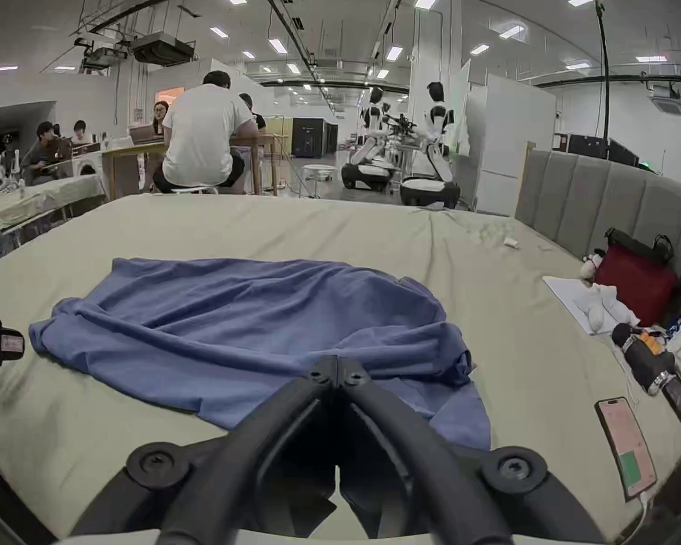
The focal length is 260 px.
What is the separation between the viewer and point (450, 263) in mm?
573

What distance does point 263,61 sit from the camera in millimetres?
6102

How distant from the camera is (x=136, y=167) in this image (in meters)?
2.130

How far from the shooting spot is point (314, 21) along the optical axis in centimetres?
511.1

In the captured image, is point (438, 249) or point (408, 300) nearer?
point (408, 300)

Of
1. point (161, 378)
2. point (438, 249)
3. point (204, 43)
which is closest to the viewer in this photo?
point (161, 378)

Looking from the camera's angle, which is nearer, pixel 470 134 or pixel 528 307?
pixel 528 307

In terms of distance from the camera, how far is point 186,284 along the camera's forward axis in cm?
40.2

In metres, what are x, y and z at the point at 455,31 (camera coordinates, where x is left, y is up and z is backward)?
(-2.615, 5.302, -3.638)

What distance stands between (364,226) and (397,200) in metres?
2.732

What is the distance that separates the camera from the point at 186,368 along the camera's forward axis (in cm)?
26.0

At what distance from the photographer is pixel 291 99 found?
6915mm

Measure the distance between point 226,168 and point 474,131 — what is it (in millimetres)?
3049

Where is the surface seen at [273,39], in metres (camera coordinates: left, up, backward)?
(1.798, 5.974, -4.685)

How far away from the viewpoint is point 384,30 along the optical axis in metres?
5.015

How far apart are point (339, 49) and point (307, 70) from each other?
4.198 ft

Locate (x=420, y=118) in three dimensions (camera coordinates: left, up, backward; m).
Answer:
(-1.797, 3.384, -4.864)

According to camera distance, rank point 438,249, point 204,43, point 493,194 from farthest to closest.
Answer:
1. point 204,43
2. point 493,194
3. point 438,249

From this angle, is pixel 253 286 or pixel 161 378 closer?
pixel 161 378

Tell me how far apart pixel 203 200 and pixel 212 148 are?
501 millimetres

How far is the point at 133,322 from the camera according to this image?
302 mm

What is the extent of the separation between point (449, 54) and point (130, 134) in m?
6.155

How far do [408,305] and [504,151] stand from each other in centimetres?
314.3
